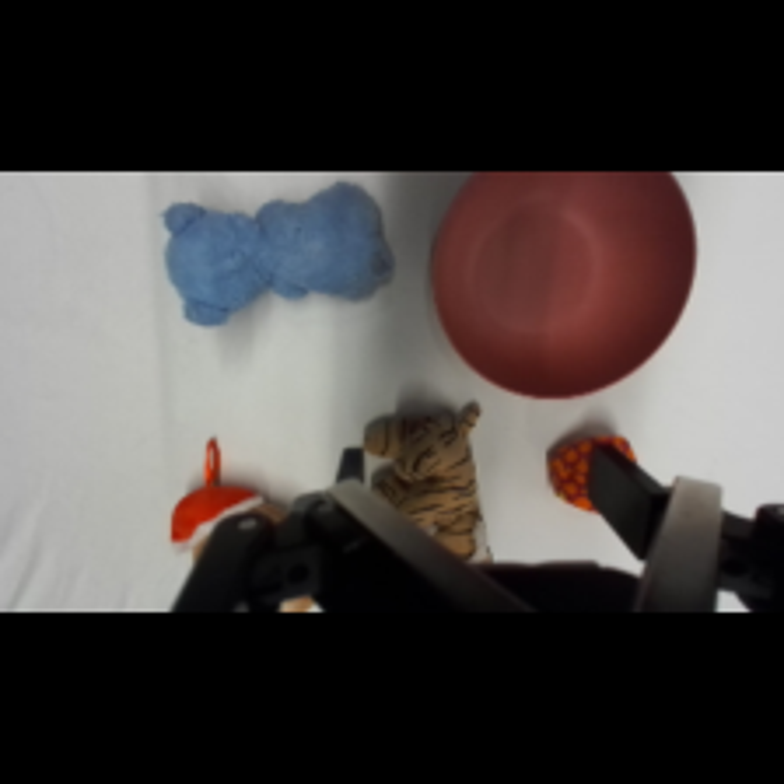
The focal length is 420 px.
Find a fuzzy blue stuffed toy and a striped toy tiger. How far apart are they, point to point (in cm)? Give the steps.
Fuzzy blue stuffed toy: at (334, 243), depth ≈ 28.9 cm
Striped toy tiger: at (432, 481), depth ≈ 32.0 cm
Gap across the image ≈ 18.3 cm
Depth gap = 32.0 - 28.9 = 3.1 cm
Total distance = sqrt(gap across the image^2 + depth gap^2) = sqrt(18.3^2 + 3.1^2) = 18.6 cm
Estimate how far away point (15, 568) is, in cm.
40.0
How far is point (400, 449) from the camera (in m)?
0.300
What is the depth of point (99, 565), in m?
0.399
